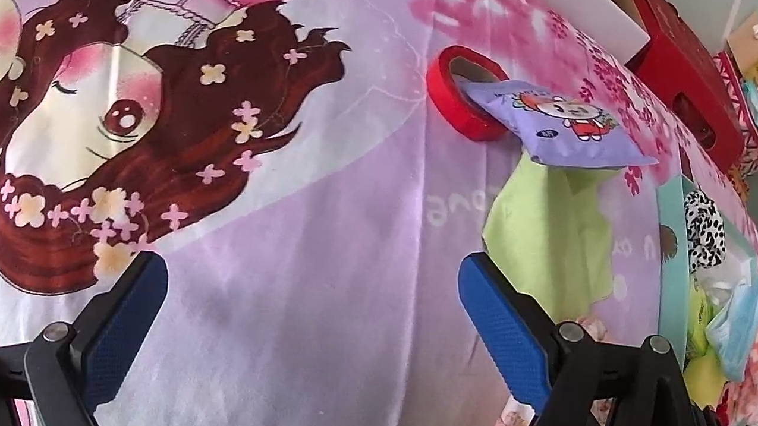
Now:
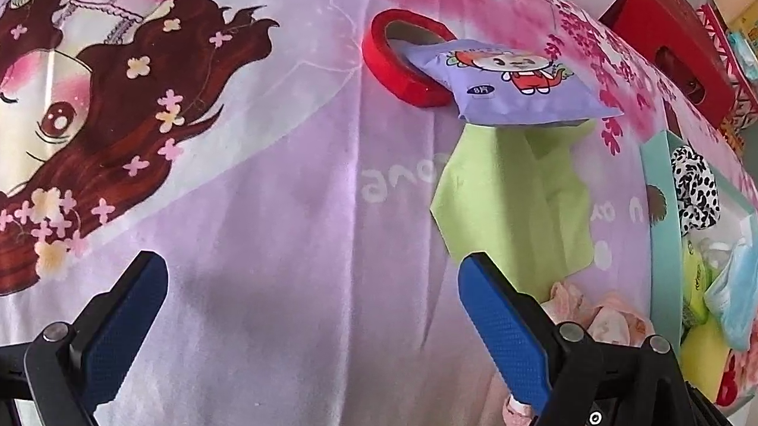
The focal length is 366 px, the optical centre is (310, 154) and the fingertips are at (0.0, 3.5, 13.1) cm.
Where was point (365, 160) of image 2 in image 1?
[429, 186]
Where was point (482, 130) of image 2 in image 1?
[537, 168]
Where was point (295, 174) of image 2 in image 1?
[368, 195]
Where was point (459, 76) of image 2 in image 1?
[527, 119]
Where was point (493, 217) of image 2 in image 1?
[537, 248]
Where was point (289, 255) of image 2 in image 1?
[362, 271]
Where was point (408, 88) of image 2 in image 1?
[468, 122]
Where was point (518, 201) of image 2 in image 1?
[557, 234]
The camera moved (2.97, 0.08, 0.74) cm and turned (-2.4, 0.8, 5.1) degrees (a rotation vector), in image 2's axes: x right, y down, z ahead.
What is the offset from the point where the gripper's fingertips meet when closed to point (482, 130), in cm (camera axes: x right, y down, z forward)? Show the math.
Match in image 1: (537, 168)
Lens distortion: too large to triangulate
Depth by eye ≈ 13.9 cm
Right of the camera ≈ 7.1 cm
Down from the camera ≈ -1.0 cm
Offset = (right, down, depth) - fingertips = (7.1, -1.0, 13.9) - (0.0, 3.5, 13.1) = (7.1, -4.5, 0.8) cm
Between the fingers? no
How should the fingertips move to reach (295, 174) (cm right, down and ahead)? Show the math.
Match in image 1: (368, 195)
Lens distortion: small
With the camera's turn undone = (368, 195) rotated by (2.4, -0.8, -5.1) degrees = (365, 174)
Disparity in x = 365 - 295 = 70 px
Pixels from centre = 365 - 310 = 55 px
Depth = (focal length * move right - pixels from centre * move ahead) / disparity = (366 * 2.97 - 55 * 0.74) / 70 = (1087.02 - 40.7) / 70 = 1046.32 / 70 = 14.9 cm
Right of the camera = (x - centre x) * depth / focal length = (295 - 310) * 14.9 / 366 = -0.6 cm
Down from the camera = (y - centre y) * depth / focal length = (174 - 154) * 14.9 / 366 = 0.8 cm
Offset = (right, down, depth) - fingertips = (-0.6, 0.8, 14.9) - (0.0, 3.5, 13.1) = (-0.6, -2.7, 1.8) cm
Between the fingers? no
